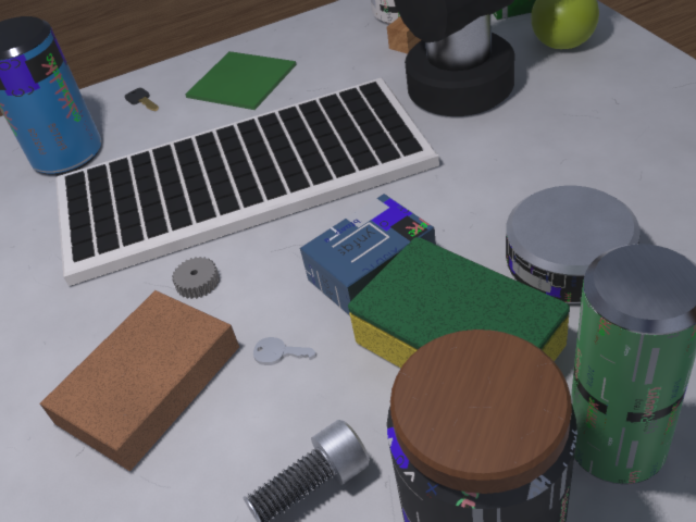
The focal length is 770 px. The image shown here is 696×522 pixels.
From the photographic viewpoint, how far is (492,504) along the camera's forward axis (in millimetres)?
322

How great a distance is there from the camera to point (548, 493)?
1.077 ft

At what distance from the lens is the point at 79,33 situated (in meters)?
2.313

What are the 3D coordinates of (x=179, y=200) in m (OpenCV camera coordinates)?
(-0.133, -0.048, 0.610)

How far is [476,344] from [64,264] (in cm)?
35.3

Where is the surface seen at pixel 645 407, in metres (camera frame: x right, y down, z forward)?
(0.138, 0.068, 0.356)

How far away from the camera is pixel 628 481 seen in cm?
40.5

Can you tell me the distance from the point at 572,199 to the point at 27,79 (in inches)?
17.02

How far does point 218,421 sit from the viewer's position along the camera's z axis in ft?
1.566

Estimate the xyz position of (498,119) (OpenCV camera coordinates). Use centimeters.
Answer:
(12.8, -12.0, 65.4)

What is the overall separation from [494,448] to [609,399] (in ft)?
0.249

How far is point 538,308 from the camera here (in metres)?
0.456

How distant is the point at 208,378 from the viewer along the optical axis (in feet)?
1.632

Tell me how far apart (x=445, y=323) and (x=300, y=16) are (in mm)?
493

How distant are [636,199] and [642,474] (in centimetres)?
23.2

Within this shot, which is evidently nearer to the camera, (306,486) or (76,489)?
(306,486)

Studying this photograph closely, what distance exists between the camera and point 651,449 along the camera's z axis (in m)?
0.385

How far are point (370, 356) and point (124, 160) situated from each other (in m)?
0.301

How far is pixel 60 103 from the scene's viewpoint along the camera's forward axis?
0.646 m
